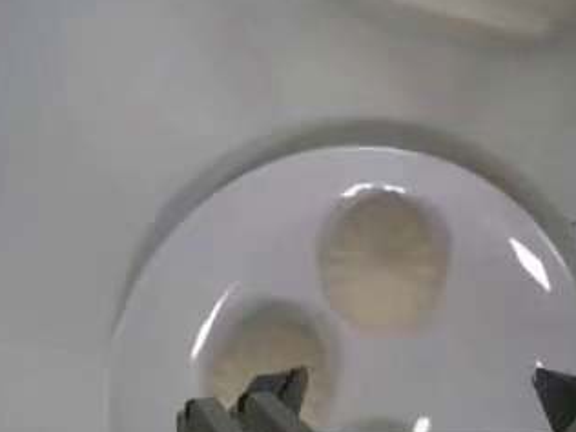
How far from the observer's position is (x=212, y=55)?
41.3cm

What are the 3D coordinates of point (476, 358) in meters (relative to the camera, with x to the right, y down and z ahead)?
(0.127, 0.096, 0.386)

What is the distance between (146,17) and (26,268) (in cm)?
17.8

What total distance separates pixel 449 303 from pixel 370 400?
0.271 feet

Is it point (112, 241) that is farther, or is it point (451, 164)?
point (112, 241)

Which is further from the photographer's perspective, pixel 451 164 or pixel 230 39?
pixel 230 39

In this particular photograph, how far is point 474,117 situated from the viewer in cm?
40.3

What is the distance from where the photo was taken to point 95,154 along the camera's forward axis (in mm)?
410

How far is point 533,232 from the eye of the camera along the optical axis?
14.73 inches

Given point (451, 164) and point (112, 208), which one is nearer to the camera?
point (451, 164)

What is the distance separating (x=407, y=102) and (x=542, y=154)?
4.03 inches

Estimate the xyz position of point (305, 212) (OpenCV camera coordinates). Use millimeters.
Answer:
(12, -2, 387)

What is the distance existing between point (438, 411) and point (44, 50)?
34.7 cm

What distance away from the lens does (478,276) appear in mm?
387

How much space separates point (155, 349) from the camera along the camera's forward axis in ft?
1.244

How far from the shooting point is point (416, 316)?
0.390m

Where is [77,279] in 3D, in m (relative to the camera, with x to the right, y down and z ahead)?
(-0.130, 0.041, 0.404)

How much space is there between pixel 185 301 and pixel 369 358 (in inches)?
4.83

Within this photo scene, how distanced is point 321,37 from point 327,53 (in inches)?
0.47

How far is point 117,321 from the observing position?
0.400 m

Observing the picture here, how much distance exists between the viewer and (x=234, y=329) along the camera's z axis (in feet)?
1.278
